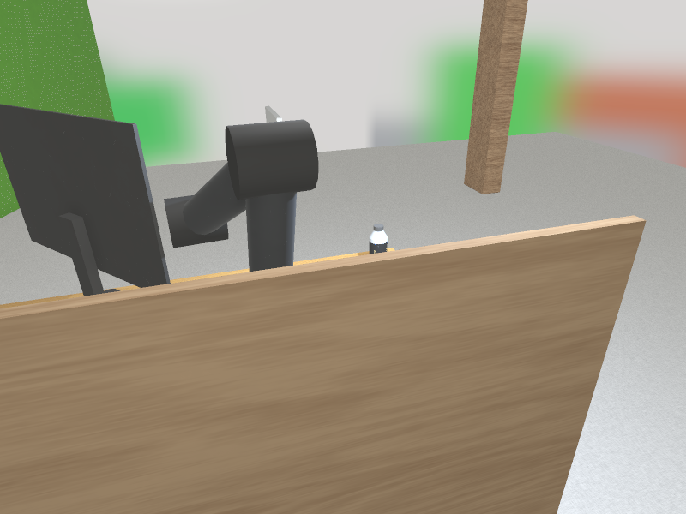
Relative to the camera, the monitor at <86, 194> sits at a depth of 0.988 m.
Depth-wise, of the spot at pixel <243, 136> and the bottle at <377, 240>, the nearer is the spot at pixel <243, 136>.
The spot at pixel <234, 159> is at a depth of 0.643 m.
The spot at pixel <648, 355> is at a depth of 2.090 m.
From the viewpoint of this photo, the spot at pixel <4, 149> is 1.126 m away.
